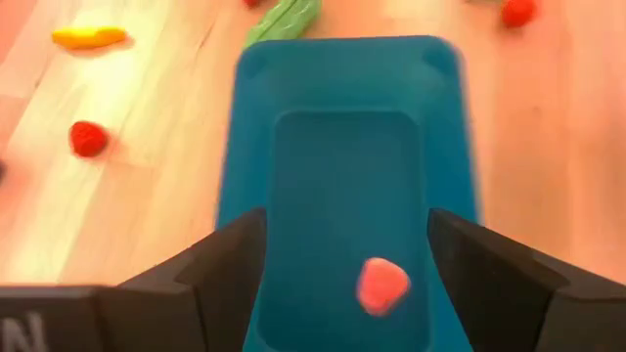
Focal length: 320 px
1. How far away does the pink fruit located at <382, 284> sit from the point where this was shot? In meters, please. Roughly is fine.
Around 0.18 m.
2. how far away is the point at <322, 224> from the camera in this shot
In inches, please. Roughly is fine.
About 9 in.
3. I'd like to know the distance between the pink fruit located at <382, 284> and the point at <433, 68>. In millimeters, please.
Estimated: 129 mm.
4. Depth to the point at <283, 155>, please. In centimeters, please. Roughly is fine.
Approximately 24 cm.
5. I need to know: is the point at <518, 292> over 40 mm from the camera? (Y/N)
Y.
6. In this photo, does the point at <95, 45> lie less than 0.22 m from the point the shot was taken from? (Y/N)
N.
